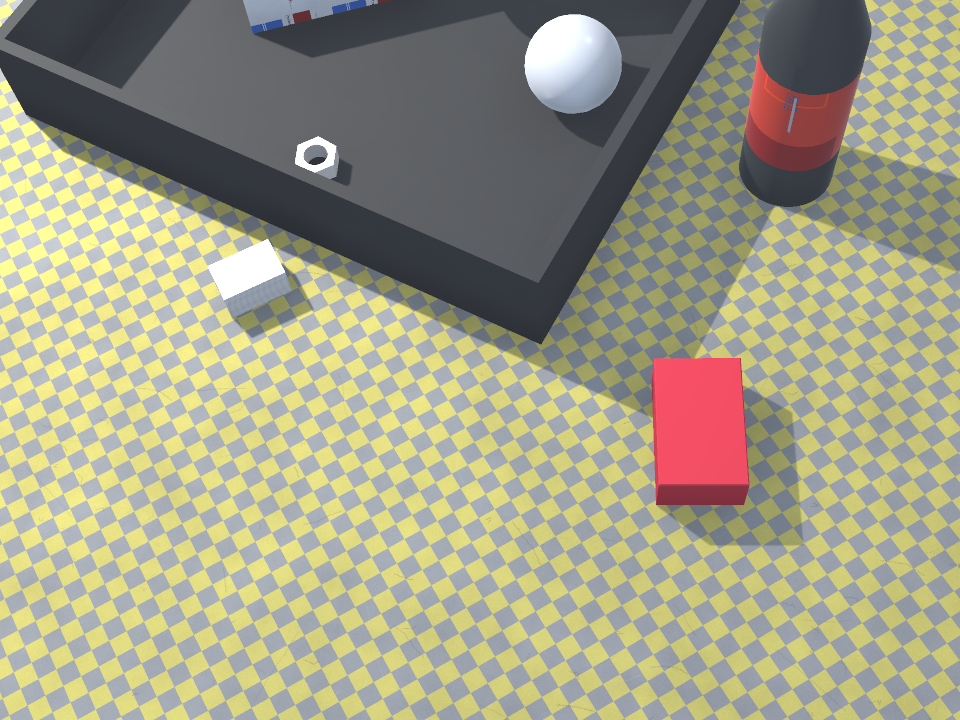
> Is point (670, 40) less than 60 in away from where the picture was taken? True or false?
True.
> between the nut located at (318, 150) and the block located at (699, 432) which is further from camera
That would be the nut.
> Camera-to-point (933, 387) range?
33.5 in from the camera.
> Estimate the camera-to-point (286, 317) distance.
About 35.4 in from the camera.
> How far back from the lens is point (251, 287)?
It's roughly 34.8 in from the lens.
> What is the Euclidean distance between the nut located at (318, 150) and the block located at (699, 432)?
Best guess: 12.7 in.
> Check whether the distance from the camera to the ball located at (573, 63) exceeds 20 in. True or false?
True.
